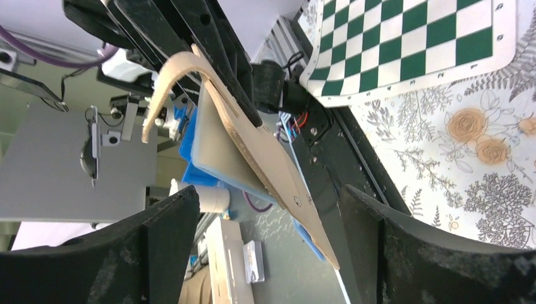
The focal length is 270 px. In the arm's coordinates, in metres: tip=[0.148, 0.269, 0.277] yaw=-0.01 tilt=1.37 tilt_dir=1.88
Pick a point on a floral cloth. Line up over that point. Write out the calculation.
Floral cloth: pixel (451, 132)
Going straight down, the gripper lands at: (484, 215)
Offset right in the image ≈ -0.012 m
Offset up in the image ≈ 0.100 m
Image right, in the arm's axes = (cos(yaw), sin(yaw)) = (cos(-0.01), sin(-0.01)) = (1.000, -0.010)
Image up, in the arm's axes = (-sin(yaw), cos(yaw)) = (0.010, 1.000)
Move = offset right · image right + offset up · image up = -0.012 · (1.000, -0.010) + 0.100 · (0.010, 1.000) = (-0.011, 0.100) m
New position = tip + move = (0.148, 0.269) + (-0.011, 0.100) = (0.137, 0.369) m
Distance to move = √((-0.011)² + 0.100²) = 0.101 m
Lined up before moving (within 0.02 m)? 0.101 ≥ 0.02, so no
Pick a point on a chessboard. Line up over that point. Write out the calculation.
Chessboard: pixel (397, 47)
Going straight down, the gripper lands at: (484, 215)
Offset right in the image ≈ -0.057 m
Offset up in the image ≈ 0.254 m
Image right, in the arm's axes = (cos(yaw), sin(yaw)) = (cos(-0.01), sin(-0.01)) = (1.000, -0.010)
Image up, in the arm's axes = (-sin(yaw), cos(yaw)) = (0.010, 1.000)
Move = offset right · image right + offset up · image up = -0.057 · (1.000, -0.010) + 0.254 · (0.010, 1.000) = (-0.054, 0.255) m
New position = tip + move = (0.148, 0.269) + (-0.054, 0.255) = (0.094, 0.524) m
Distance to move = √((-0.054)² + 0.255²) = 0.261 m
Lined up before moving (within 0.02 m)? 0.261 ≥ 0.02, so no
